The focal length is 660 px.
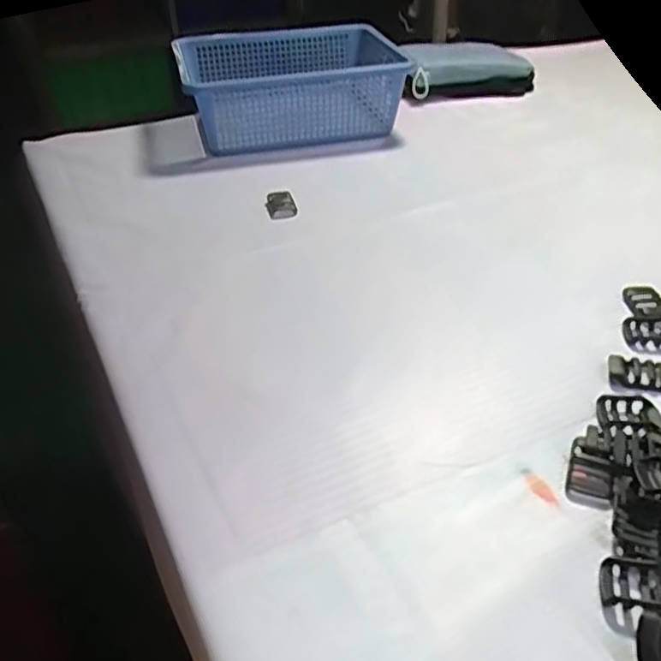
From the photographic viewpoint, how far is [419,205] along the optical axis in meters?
0.682

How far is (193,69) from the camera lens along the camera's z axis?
0.902 metres

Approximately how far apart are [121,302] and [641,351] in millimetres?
396

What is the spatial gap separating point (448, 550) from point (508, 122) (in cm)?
68.7

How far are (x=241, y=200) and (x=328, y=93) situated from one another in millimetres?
214

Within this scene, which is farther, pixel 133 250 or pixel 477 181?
pixel 477 181

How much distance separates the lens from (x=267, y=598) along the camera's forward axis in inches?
12.39

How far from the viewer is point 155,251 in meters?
0.574

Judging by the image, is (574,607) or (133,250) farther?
(133,250)

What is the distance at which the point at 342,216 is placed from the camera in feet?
2.172

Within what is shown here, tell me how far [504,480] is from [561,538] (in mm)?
44

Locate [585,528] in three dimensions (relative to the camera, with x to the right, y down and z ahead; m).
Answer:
(0.135, 0.105, 0.348)

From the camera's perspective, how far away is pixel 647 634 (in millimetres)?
287

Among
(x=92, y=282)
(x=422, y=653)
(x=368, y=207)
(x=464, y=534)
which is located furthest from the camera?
(x=368, y=207)

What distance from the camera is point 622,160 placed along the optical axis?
741 millimetres

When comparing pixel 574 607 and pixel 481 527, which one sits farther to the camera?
pixel 481 527

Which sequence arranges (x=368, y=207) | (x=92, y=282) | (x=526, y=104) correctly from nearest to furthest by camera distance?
(x=92, y=282)
(x=368, y=207)
(x=526, y=104)

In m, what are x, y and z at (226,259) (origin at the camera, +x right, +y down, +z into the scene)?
(-0.092, -0.063, 0.577)

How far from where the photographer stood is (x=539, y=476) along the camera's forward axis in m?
0.376

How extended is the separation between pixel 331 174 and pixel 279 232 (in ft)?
0.484

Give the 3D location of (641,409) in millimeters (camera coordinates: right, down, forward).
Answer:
(198, 50, 418)

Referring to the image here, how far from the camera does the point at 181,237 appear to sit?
0.596 metres

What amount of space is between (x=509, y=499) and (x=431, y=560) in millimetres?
59
